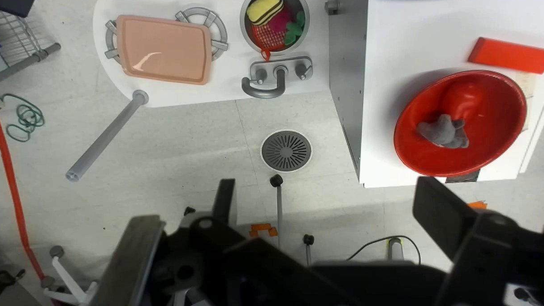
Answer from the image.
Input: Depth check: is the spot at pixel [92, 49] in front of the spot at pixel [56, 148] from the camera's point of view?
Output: yep
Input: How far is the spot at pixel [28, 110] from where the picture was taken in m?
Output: 1.5 meters
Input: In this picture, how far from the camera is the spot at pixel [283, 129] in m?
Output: 1.5 meters
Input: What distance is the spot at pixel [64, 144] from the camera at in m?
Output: 1.6 meters
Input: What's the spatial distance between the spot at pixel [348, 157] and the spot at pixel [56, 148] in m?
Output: 1.4 meters
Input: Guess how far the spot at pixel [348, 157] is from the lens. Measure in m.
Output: 1.6 meters
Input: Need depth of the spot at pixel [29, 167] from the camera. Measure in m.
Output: 1.7 meters
